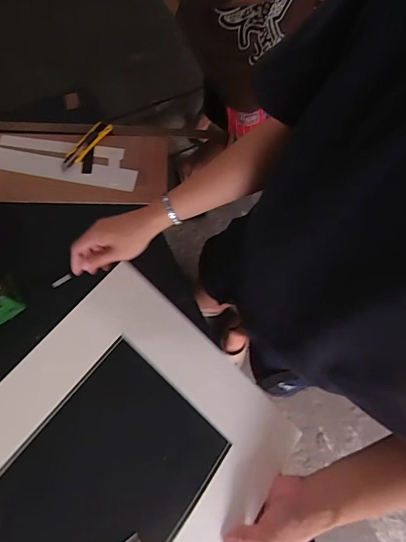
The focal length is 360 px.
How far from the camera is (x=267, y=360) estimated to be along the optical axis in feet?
2.329

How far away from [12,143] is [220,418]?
2.385 feet

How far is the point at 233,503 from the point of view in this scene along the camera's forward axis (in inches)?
21.03

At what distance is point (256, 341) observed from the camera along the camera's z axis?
2.310 ft

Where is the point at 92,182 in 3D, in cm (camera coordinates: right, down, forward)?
(-25.7, -20.6, 77.4)

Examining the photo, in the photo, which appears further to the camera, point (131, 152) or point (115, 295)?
point (131, 152)

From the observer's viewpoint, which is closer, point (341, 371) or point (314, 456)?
point (341, 371)

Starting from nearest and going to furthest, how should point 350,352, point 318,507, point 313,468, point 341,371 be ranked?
point 350,352 → point 341,371 → point 318,507 → point 313,468

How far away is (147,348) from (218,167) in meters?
0.277

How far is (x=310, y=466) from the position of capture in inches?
54.41

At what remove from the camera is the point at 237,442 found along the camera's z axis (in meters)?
0.555

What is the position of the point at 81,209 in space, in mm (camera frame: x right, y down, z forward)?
(-281, -145, 777)

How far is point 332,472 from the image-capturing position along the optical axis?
52.5cm

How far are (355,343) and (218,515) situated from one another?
47.3 cm

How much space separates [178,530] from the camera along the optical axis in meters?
0.509

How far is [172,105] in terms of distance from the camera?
1666 millimetres

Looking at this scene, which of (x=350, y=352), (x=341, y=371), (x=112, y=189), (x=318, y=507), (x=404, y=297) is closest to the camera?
(x=404, y=297)

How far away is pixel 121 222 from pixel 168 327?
0.555 ft

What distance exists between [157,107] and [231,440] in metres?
1.536

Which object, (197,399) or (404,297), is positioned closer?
(404,297)

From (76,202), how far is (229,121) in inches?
20.38

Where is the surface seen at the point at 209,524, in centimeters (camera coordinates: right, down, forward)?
(0.2, 40.8, 68.6)

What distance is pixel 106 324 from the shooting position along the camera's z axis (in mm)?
531
